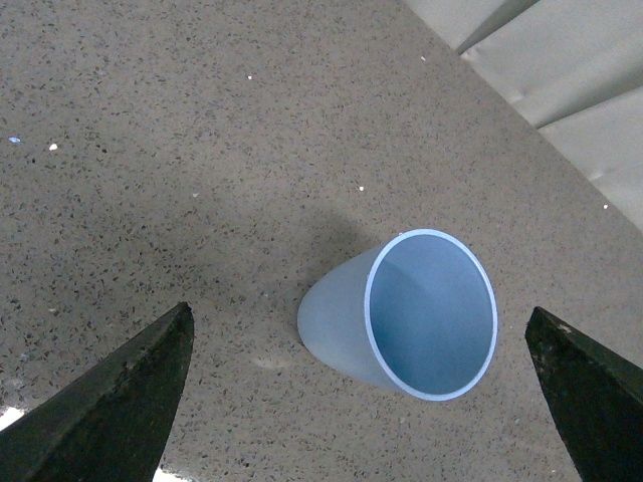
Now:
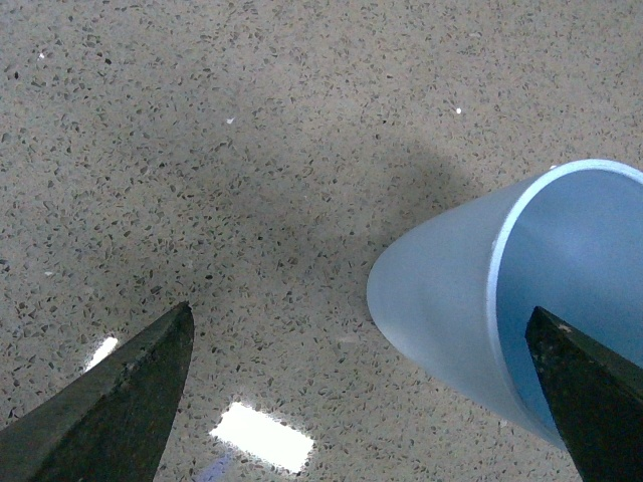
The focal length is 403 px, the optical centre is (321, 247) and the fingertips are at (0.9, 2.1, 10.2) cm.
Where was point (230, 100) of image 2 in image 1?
[195, 180]
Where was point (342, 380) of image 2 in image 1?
[279, 389]
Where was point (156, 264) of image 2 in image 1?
[137, 302]
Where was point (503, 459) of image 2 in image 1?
[403, 447]
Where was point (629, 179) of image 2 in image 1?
[448, 241]
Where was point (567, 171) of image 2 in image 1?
[407, 236]
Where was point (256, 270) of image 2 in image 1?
[214, 306]
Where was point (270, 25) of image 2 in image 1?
[225, 127]
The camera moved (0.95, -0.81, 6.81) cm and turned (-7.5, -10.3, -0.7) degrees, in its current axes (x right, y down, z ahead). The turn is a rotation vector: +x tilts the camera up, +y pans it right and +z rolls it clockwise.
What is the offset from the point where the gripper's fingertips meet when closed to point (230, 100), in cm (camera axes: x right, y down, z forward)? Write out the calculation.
In image 1: (195, 180)
Lens distortion: small
Corrected for the turn = (195, 180) rotated by (7.5, 10.3, 0.7) degrees = (270, 127)
Disparity in x = 270 - 230 = 40 px
Pixels from centre = 270 - 321 = -51 px
Depth = (focal length * move right - pixels from centre * move ahead) / disparity = (403 * 0.95 - (-51) * 6.81) / 40 = (382.85 - (-347.31)) / 40 = 730.16 / 40 = 18.3 cm
Right of the camera = (x - centre x) * depth / focal length = (230 - 321) * 18.3 / 403 = -4.1 cm
Down from the camera = (y - centre y) * depth / focal length = (100 - 247) * 18.3 / 403 = -6.7 cm
From the fingertips = (right, down, depth) - fingertips = (-4.1, -6.7, 18.3) - (0.9, 2.1, 10.2) = (-5.0, -8.8, 8.1) cm
Would the fingertips close on that exact spot? no
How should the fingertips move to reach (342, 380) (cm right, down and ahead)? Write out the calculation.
In image 1: (279, 389)
Lens distortion: small
Corrected for the turn = (279, 389) rotated by (7.5, 10.3, 0.7) degrees = (351, 332)
Disparity in y = 332 - 380 = -48 px
Pixels from centre = 332 - 247 = 85 px
Depth = (focal length * move down - pixels from centre * move ahead) / disparity = (403 * (-0.81) - 85 * 6.81) / (-48) = (-326.43 - 578.85) / (-48) = -905.28 / (-48) = 18.9 cm
Right of the camera = (x - centre x) * depth / focal length = (342 - 321) * 18.9 / 403 = 1.0 cm
Down from the camera = (y - centre y) * depth / focal length = (380 - 247) * 18.9 / 403 = 6.2 cm
From the fingertips = (right, down, depth) - fingertips = (1.0, 6.2, 18.9) - (0.9, 2.1, 10.2) = (0.1, 4.1, 8.7) cm
Would the fingertips close on that exact spot? no
